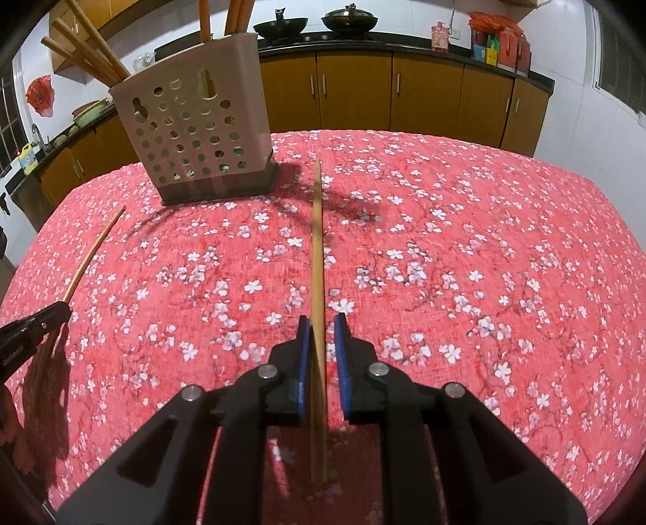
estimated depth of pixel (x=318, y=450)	4 in
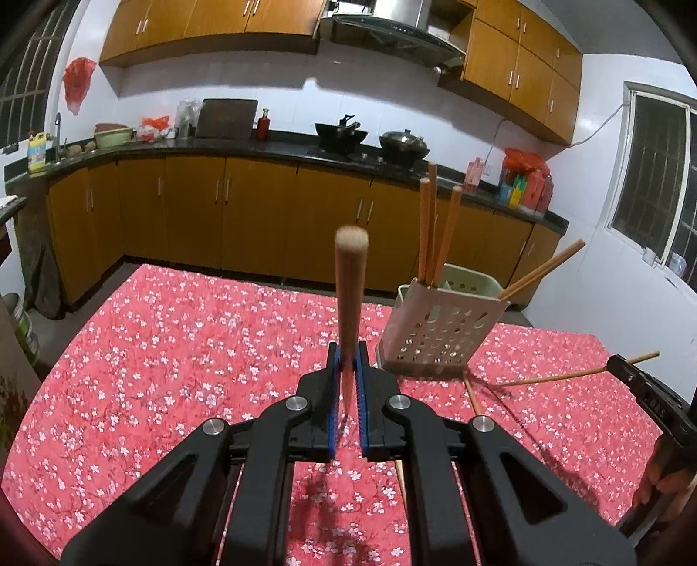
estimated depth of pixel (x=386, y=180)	52 in
